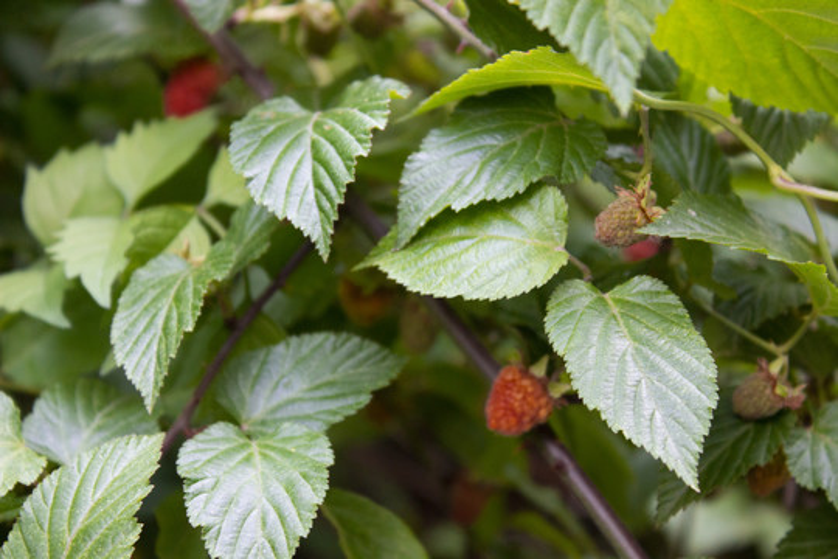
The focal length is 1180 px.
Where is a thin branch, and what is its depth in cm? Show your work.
Pixel: (232, 343)
Endpoints: (163, 452), (306, 241)
Apparent span = sqrt((306 - 163)**2 + (452 - 241)**2) = 255 px
True span ~ 7.6 cm
Distance = focal length * true span / apparent span = 1180 * 7.6 / 255 = 35.2 cm
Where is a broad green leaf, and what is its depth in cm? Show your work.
Pixel: (638, 365)
Endpoints: (574, 280), (697, 486)
Apparent span = sqrt((697 - 574)**2 + (486 - 280)**2) = 240 px
True span ~ 5.9 cm
Distance = focal length * true span / apparent span = 1180 * 5.9 / 240 = 29.0 cm
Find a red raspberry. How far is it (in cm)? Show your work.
Pixel: (517, 402)
Endpoints: (498, 432), (533, 374)
Apparent span = sqrt((533 - 498)**2 + (432 - 374)**2) = 68 px
True span ~ 1.8 cm
Distance = focal length * true span / apparent span = 1180 * 1.8 / 68 = 31.2 cm
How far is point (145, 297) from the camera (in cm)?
33.1
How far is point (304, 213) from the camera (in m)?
0.310
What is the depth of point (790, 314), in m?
0.358
